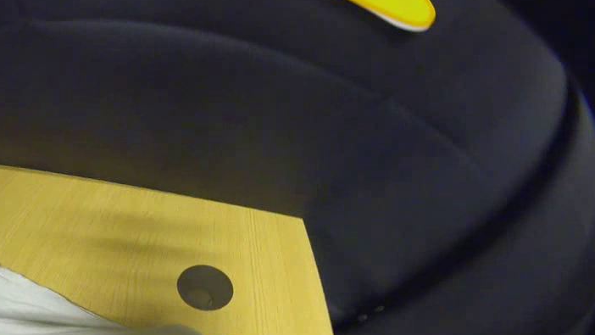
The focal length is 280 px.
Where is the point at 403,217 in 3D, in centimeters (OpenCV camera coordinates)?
(15.3, 6.9, 36.0)

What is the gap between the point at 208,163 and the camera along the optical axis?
27.9 cm

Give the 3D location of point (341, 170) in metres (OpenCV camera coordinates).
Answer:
(0.052, 0.002, 0.312)

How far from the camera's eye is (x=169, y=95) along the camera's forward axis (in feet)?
0.704

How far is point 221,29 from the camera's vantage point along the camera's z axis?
0.184 meters

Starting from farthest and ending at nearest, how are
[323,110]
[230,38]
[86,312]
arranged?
[323,110] > [230,38] > [86,312]

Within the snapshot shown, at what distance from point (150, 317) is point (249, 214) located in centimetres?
19.3

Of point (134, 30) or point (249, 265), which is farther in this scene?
point (249, 265)

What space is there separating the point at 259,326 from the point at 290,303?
1.85 inches

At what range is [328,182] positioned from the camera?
12.75 inches

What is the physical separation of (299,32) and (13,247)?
337 mm

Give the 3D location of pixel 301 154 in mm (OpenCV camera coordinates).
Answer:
(5, -15, 290)

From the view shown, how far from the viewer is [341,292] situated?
0.425 metres

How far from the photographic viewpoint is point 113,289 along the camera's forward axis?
0.163 meters

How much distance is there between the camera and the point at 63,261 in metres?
0.157

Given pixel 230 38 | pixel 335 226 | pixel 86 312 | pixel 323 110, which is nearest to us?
pixel 86 312

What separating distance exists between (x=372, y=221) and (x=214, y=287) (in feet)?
0.783

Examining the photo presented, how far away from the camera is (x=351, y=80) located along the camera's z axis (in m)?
0.236

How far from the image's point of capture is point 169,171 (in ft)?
0.911

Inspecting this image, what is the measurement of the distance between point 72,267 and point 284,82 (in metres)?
0.265

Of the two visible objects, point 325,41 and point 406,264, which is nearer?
point 325,41

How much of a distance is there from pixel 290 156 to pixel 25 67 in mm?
291

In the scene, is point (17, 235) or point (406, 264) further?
point (406, 264)
